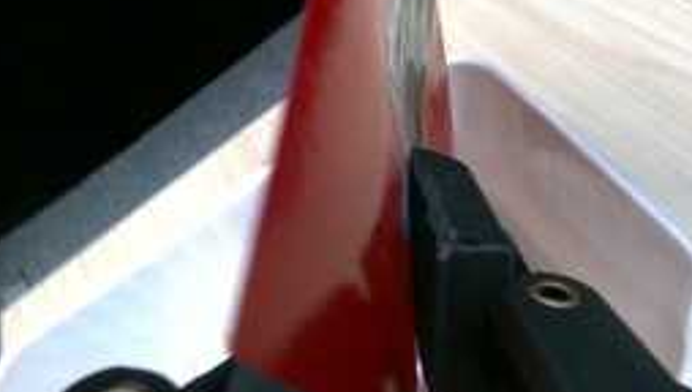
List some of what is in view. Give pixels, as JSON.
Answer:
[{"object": "red pouch", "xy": [347, 164]}]

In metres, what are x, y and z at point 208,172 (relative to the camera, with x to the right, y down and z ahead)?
(-0.086, -0.015, 0.369)

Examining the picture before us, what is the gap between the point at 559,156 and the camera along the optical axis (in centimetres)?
22.6

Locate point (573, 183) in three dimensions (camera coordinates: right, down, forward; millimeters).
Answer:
(87, -5, 228)

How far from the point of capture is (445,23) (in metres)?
0.367

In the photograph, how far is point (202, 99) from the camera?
1296 millimetres

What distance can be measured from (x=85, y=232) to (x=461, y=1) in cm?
107.7

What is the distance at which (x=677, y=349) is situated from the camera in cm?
20.8

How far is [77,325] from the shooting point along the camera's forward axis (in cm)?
24.3

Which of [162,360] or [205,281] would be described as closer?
[205,281]

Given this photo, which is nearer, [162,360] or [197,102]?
[162,360]

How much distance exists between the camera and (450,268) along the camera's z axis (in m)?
0.075

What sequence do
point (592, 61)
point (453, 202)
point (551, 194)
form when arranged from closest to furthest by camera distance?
point (453, 202), point (551, 194), point (592, 61)

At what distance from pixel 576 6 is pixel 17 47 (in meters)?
0.867

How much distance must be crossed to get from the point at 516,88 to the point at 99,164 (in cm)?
108.4

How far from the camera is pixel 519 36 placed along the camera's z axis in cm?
34.3

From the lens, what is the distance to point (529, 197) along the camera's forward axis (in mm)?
276

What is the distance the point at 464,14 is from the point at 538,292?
0.321 m
